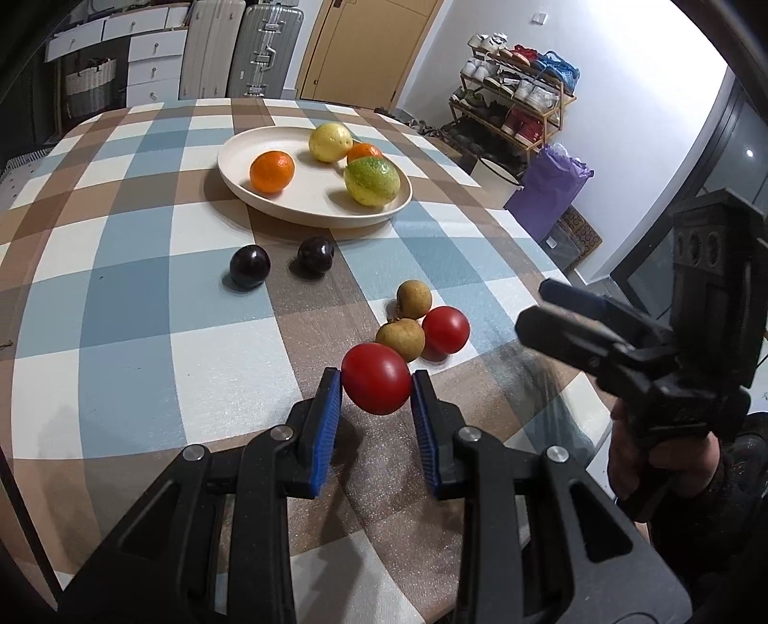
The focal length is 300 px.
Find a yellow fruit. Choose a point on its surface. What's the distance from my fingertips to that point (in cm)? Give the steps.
Where the fingertips would meet: at (375, 378), depth ≈ 13.1 cm
Yellow fruit: at (403, 334), depth ≈ 16.2 cm
Forward = object depth - fingertip depth = 16.2 - 13.1 = 3.1 cm
Right of the fingertips ≈ 1.6 cm
Down from the fingertips ≈ -1.6 cm
Total distance = sqrt(forward^2 + right^2 + down^2) = sqrt(3.1^2 + 1.6^2 + (-1.6)^2) = 3.8 cm
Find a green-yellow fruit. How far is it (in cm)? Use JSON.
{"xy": [372, 178], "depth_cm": 24.2}
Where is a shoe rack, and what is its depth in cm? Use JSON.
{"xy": [526, 72], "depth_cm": 107.2}
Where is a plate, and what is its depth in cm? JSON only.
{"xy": [316, 198], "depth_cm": 25.8}
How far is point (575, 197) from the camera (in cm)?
113.7
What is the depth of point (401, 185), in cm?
30.1
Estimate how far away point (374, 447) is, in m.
0.140
